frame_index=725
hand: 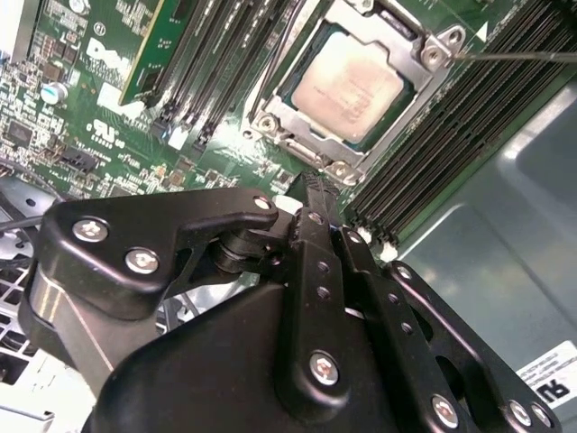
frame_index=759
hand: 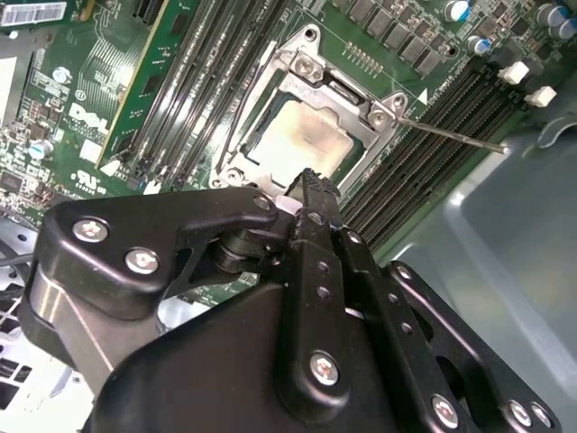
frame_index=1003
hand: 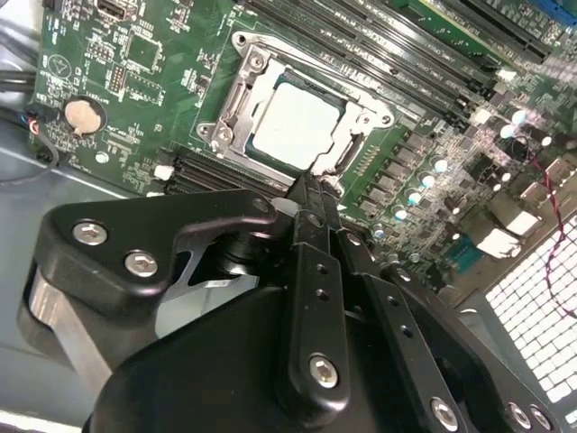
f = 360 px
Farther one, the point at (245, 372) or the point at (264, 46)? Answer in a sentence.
Looking at the point at (245, 372) and the point at (264, 46), the one further back is the point at (264, 46).
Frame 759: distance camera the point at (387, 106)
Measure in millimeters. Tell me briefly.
The point at (387, 106) is at a depth of 183 mm.
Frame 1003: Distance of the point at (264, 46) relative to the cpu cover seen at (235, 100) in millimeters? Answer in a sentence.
Between the cpu cover seen at (235, 100) and the point at (264, 46), the distance is 32 mm.
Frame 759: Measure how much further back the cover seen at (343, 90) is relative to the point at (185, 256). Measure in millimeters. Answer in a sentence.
Along the viewing axis, the cover seen at (343, 90) lies beyond the point at (185, 256) by 84 mm.
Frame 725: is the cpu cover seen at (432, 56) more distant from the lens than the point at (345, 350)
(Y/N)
Y
